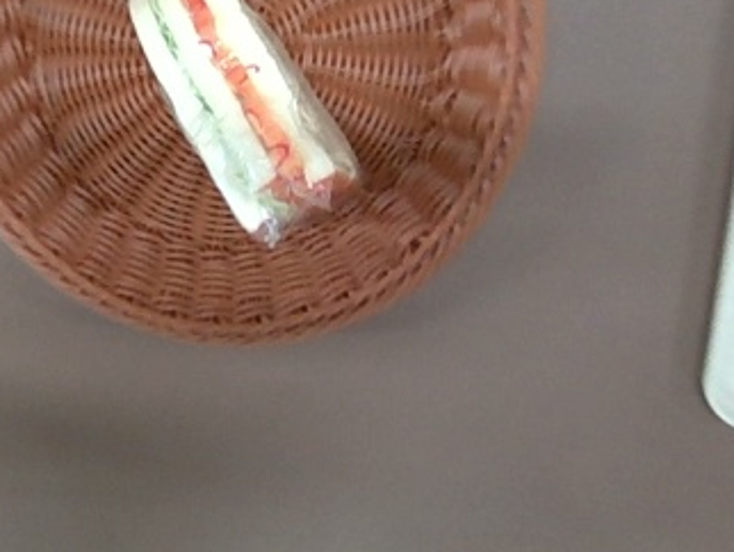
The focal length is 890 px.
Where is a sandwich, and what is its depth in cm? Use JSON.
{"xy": [245, 94], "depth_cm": 38.1}
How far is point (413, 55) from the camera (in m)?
0.45
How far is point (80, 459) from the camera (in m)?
0.57
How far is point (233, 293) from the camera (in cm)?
48.1
